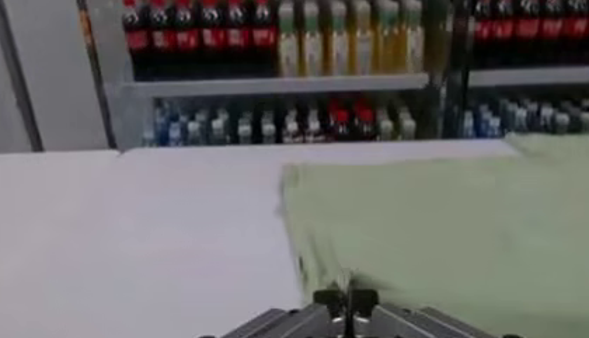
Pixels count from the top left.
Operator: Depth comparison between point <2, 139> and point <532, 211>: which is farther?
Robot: It would be point <2, 139>.
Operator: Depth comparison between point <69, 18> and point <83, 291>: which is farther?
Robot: It would be point <69, 18>.
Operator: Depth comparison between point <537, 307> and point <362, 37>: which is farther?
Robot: It would be point <362, 37>.
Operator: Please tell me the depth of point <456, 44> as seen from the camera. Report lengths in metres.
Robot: About 1.21m from the camera.
